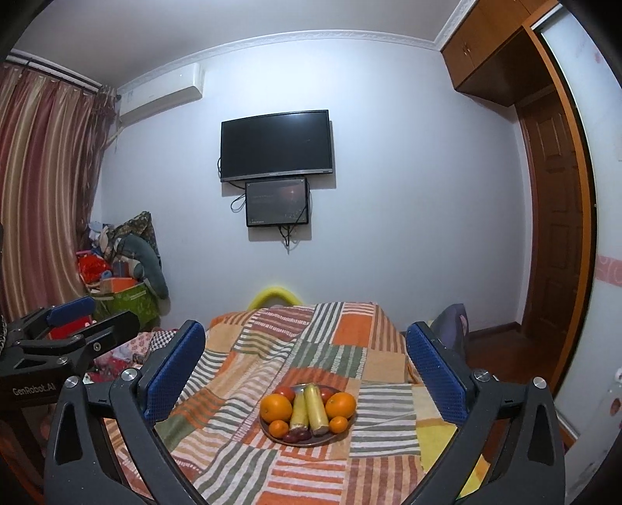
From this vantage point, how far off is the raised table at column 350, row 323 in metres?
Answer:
Somewhere near 0.81 m.
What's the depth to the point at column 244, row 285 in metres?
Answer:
It's roughly 1.62 m from the lens.
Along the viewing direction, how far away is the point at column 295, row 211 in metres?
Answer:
Estimated at 1.44 m.
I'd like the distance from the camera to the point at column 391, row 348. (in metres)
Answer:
I'd estimate 0.67 m.
